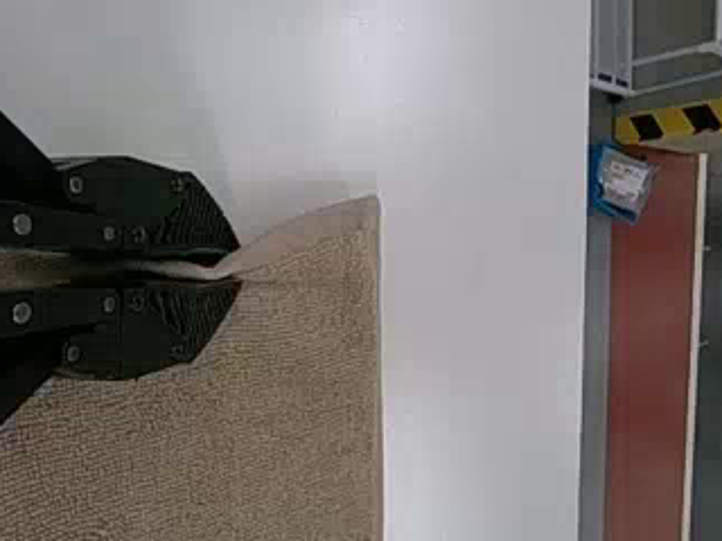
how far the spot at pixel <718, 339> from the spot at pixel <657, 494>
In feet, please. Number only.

2.9

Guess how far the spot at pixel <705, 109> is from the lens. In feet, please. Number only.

5.2

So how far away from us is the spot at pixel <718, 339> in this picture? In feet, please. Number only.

8.0

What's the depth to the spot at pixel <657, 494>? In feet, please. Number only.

7.1

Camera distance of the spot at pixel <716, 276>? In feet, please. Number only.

7.7

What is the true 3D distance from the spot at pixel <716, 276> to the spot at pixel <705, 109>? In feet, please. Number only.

3.7

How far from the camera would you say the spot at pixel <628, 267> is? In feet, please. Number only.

6.2

